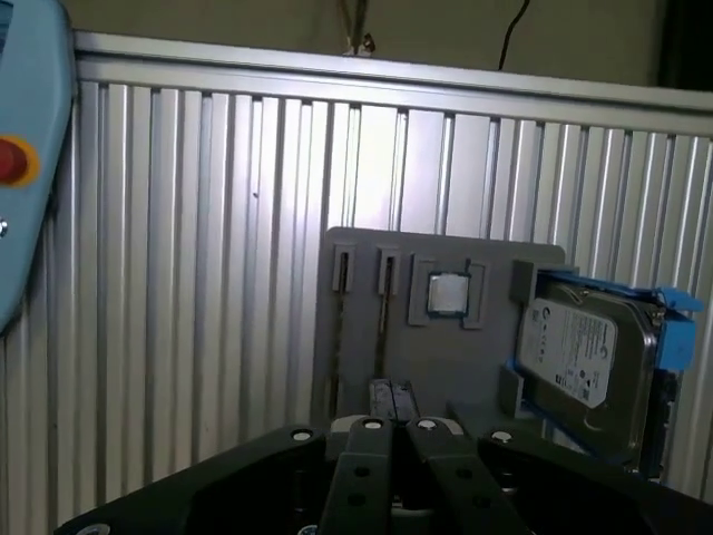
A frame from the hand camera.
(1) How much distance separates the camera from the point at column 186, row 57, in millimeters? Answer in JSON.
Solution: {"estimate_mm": 338}
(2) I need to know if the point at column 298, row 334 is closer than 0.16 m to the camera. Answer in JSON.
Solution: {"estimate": false}
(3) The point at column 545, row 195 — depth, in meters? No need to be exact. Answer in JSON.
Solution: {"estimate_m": 0.38}
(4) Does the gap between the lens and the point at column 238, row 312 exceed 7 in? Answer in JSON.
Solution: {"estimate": true}
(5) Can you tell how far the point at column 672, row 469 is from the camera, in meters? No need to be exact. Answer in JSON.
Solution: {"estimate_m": 0.41}
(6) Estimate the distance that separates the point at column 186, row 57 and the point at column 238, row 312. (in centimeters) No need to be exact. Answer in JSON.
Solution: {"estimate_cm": 21}
